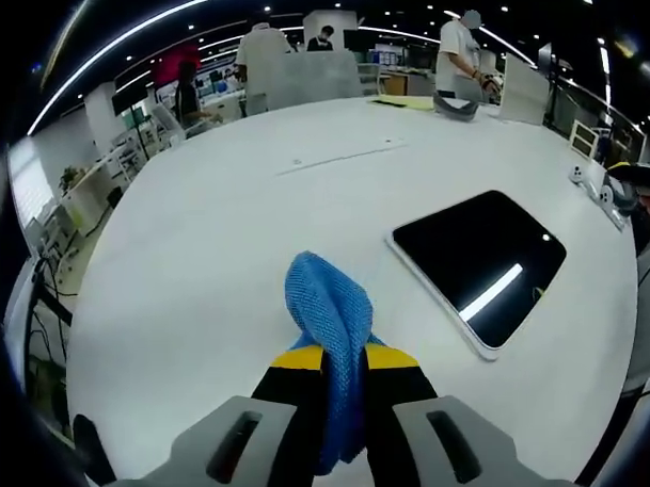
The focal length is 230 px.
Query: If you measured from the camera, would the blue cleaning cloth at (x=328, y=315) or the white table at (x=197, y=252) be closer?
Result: The blue cleaning cloth.
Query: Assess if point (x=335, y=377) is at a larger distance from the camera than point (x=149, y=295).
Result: No.
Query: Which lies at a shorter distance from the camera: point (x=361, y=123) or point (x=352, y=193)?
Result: Point (x=352, y=193).
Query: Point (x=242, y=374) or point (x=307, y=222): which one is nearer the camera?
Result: Point (x=242, y=374).
